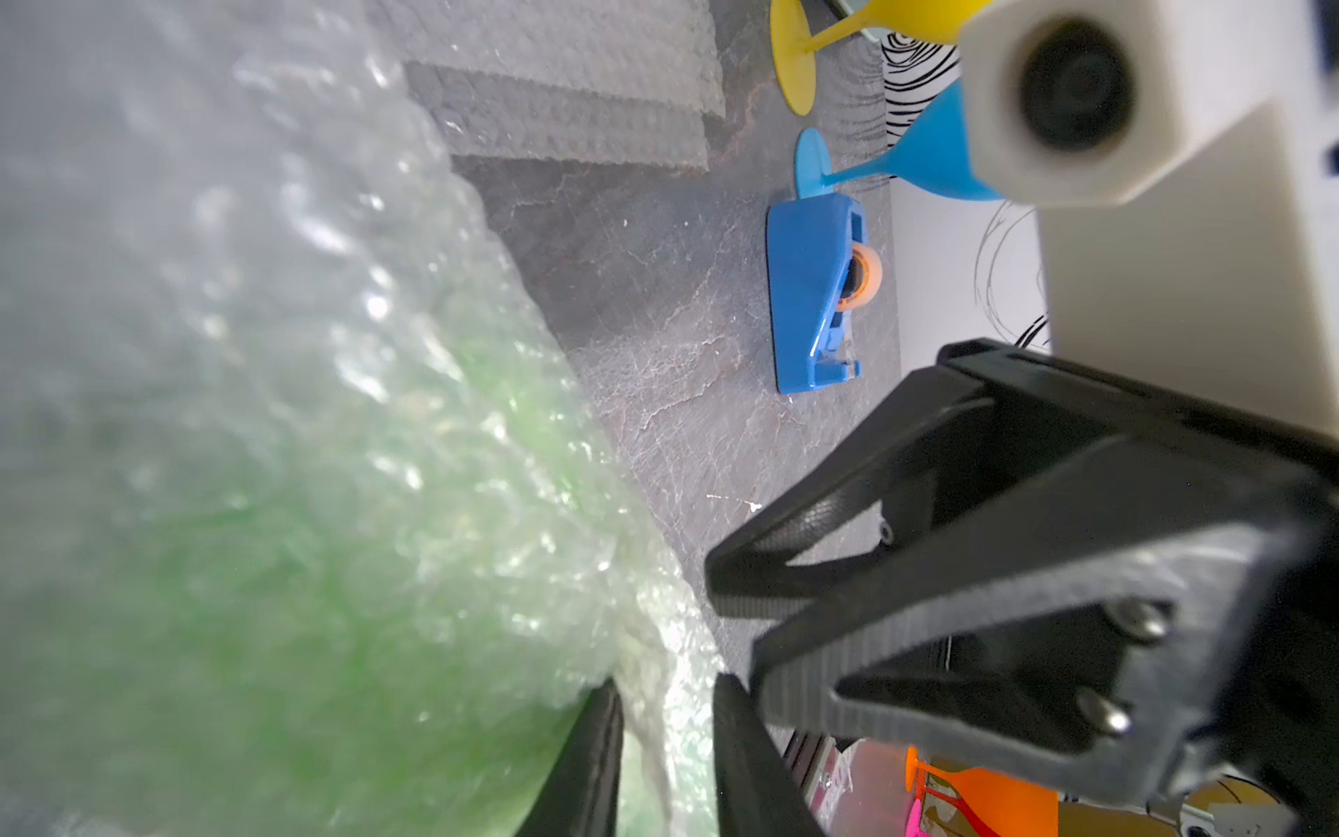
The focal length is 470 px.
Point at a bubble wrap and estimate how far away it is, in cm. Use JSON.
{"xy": [499, 117], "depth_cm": 14.8}
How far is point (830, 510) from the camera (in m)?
0.115
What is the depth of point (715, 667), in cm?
13.1
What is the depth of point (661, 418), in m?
0.224
